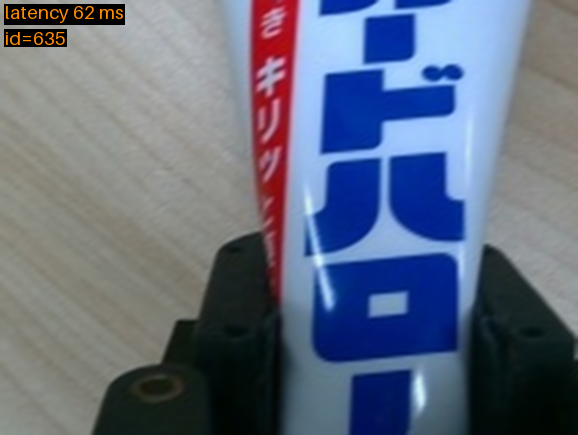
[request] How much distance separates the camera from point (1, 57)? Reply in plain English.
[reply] It's 13.0 cm away.
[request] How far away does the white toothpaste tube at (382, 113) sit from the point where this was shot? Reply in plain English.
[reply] The white toothpaste tube at (382, 113) sits about 8.5 cm away.
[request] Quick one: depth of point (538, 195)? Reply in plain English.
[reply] Estimated at 11.9 cm.
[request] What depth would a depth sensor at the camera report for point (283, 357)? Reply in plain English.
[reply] Depth: 8.3 cm.
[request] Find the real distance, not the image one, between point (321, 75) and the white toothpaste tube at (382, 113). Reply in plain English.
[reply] Approximately 1.0 cm.
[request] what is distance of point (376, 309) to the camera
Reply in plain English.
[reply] I'd say 8.2 cm.
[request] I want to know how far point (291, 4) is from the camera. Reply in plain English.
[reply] The depth is 8.9 cm.
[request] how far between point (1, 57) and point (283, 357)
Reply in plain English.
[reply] The distance is about 9.0 cm.
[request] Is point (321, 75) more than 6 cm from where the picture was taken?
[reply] Yes
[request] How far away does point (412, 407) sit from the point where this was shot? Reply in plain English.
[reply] Point (412, 407) sits about 8.1 cm away.
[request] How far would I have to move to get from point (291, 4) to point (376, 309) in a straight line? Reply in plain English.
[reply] It's about 4.3 cm.
